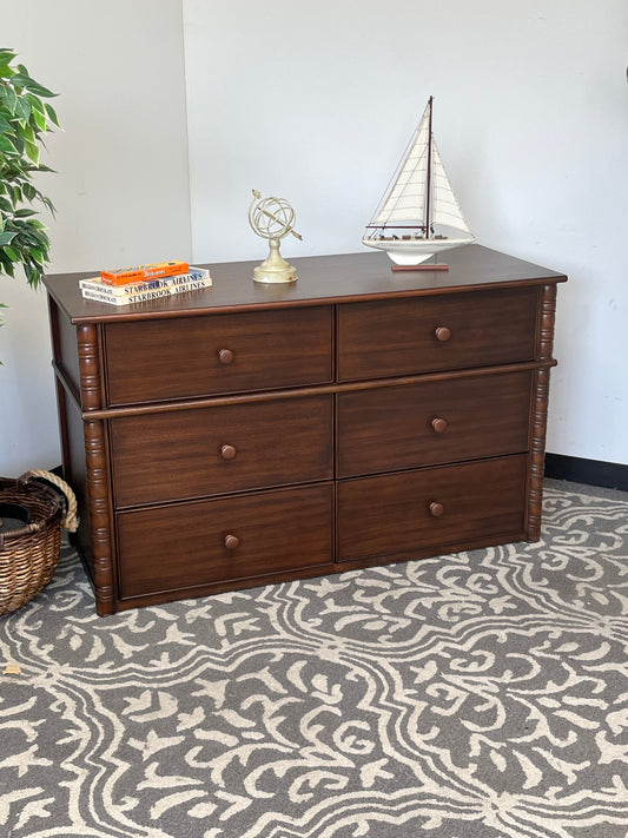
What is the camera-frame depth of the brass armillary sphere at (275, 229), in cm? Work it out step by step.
Edge pixels: (272, 196), (279, 284)
Physical span across the view ≈ 21.5 cm
Span in the image = √((279 - 272)² + (284 - 196)²) = 88 px
Focal length ≈ 1010 px
Distance = focal length × physical span / span in the image = 1010 × 21.5 / 88 = 246.8 cm
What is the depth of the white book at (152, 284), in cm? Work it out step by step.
Edge pixels: (80, 289), (210, 275)
Physical span across the view ≈ 29.6 cm
Span in the image = √((210 - 80)² + (289 - 275)²) = 131 px
Distance = focal length × physical span / span in the image = 1010 × 29.6 / 131 = 228.2 cm
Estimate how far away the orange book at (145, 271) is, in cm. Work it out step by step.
Edge pixels: (101, 280), (189, 267)
Physical span across the view ≈ 20.4 cm
Span in the image = √((189 - 101)² + (280 - 267)²) = 89 px
Distance = focal length × physical span / span in the image = 1010 × 20.4 / 89 = 231.5 cm
